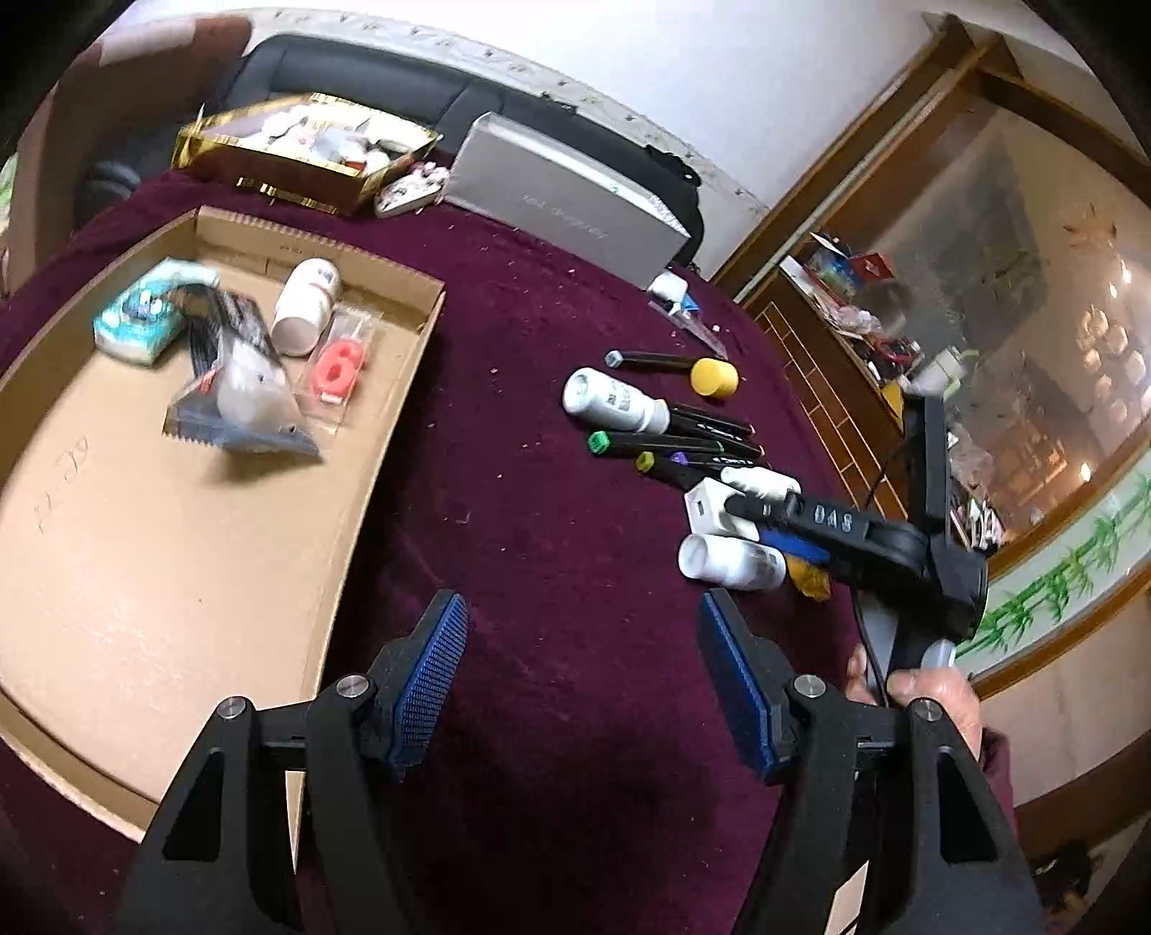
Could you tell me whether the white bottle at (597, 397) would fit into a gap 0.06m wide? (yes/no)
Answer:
Yes.
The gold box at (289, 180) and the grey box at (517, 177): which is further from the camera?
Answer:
grey box
